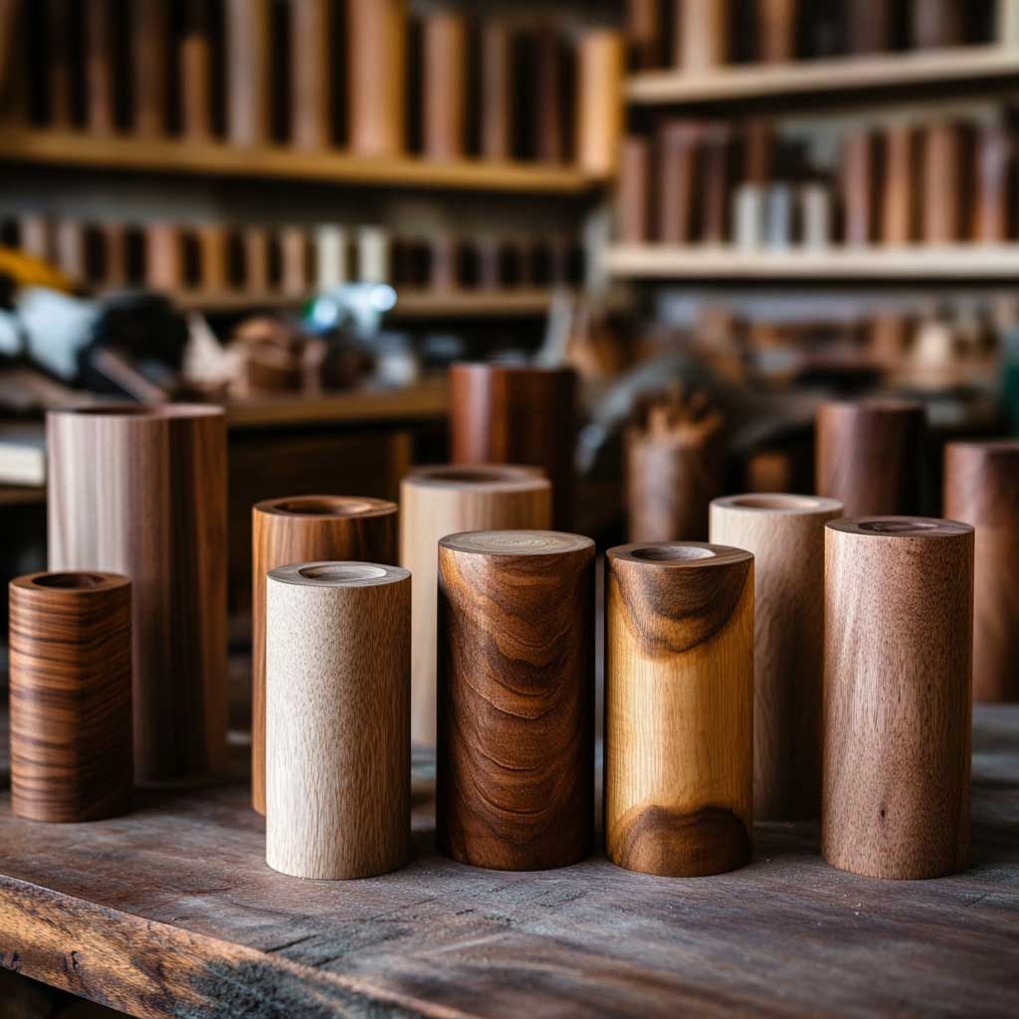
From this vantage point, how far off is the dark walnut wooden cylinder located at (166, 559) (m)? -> 1.115 meters
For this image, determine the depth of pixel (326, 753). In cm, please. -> 95.7 centimeters
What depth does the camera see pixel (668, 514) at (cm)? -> 149.0 centimeters
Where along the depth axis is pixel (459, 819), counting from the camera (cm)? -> 98.4 centimeters
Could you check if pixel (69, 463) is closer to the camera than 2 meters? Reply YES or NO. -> YES
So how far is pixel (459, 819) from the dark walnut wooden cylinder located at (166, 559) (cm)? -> 23.1 centimeters
